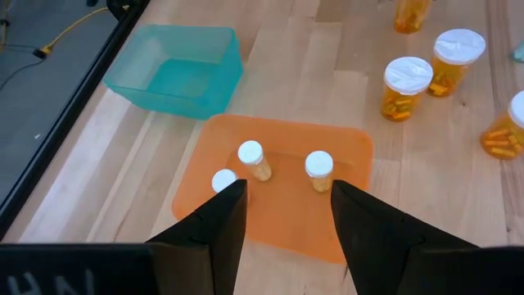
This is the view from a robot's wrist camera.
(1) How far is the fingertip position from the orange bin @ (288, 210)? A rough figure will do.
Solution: roughly 8 inches
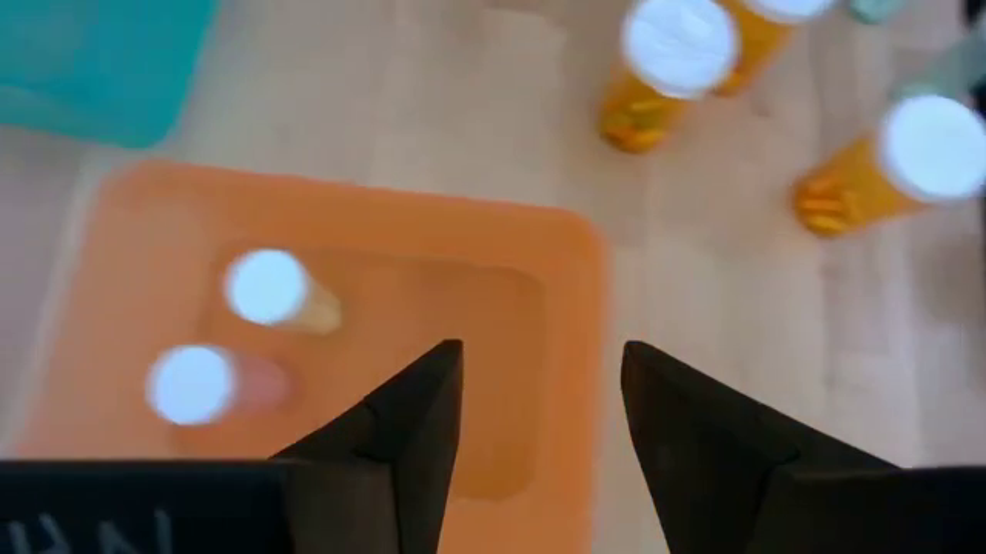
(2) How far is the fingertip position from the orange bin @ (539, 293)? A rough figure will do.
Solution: roughly 5 inches
